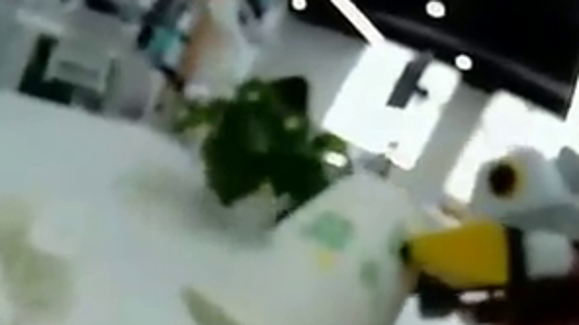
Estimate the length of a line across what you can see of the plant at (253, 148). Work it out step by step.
Physical span ≈ 24.3 cm
Edges: (205, 176), (308, 119)
Apparent span = √((308 - 205)² + (176 - 119)²) = 118 px
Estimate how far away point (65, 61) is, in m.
2.189
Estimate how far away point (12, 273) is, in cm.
28.5
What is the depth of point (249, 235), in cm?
87.4
